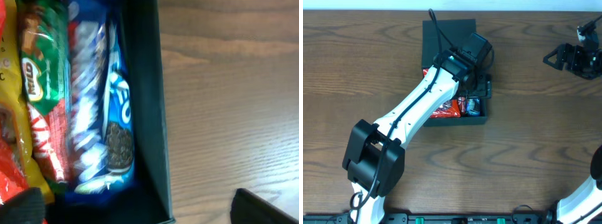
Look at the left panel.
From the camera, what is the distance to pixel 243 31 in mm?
245

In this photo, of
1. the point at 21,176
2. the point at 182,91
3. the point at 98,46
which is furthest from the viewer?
the point at 182,91

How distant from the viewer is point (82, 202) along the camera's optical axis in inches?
7.03

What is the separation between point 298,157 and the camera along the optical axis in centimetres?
31.3

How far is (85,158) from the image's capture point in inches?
6.48

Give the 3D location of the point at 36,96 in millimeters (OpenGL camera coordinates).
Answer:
(-72, 10, -143)

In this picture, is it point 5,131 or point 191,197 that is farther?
point 191,197

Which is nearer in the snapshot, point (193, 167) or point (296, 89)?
point (193, 167)

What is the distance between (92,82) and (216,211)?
22.6 cm

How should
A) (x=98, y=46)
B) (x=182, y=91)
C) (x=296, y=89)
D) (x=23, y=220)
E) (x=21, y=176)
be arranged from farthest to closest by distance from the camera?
(x=296, y=89), (x=182, y=91), (x=98, y=46), (x=21, y=176), (x=23, y=220)

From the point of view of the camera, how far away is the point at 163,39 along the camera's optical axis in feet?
0.71

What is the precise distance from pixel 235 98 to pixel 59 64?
0.626 ft

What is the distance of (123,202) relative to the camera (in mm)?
186

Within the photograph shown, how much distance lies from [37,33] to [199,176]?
0.21 metres

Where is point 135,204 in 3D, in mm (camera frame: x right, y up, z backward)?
(-11, -74, -183)

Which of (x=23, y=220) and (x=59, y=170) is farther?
(x=59, y=170)

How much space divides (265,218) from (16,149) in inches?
5.58

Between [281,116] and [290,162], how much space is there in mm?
69

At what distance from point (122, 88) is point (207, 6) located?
12.6cm

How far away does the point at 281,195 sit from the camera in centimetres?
31.8

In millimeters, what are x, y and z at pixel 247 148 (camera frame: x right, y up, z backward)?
(115, -44, -280)

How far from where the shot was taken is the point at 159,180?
16.5cm

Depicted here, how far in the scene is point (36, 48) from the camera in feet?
0.45
